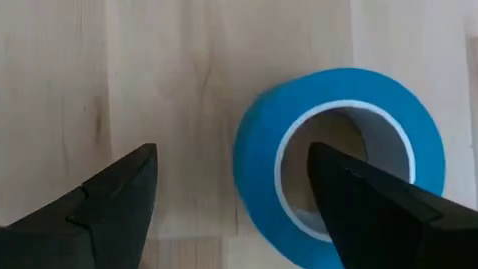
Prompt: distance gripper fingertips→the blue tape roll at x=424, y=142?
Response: 0.055 m

